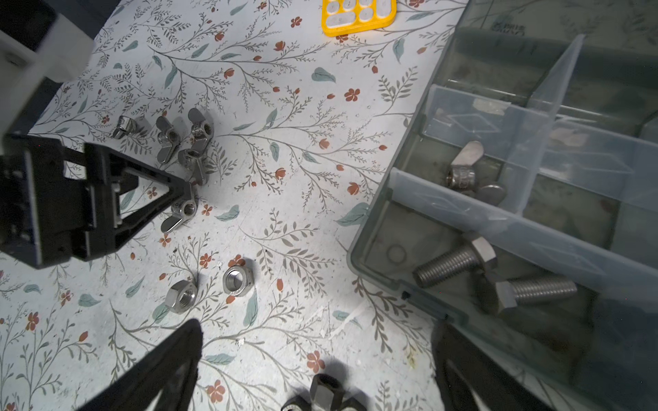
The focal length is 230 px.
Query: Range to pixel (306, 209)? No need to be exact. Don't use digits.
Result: Twenty-two centimetres
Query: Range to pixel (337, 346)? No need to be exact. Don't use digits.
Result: Eighteen centimetres
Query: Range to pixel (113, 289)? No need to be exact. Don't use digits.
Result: Twenty-five centimetres
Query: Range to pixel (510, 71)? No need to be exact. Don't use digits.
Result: Nineteen centimetres
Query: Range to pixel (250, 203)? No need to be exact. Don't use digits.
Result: Twenty-four centimetres
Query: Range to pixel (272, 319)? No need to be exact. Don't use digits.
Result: Twenty centimetres
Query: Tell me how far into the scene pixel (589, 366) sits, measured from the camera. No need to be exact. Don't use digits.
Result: Fourteen centimetres
